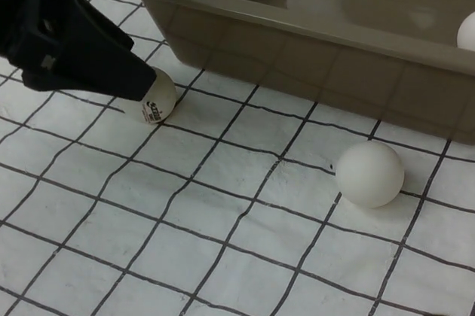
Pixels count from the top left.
In reality, the ball near (x=370, y=173) is 40 millimetres wide.
The ball near (x=370, y=173) lies at roughly 393 millimetres from the camera.
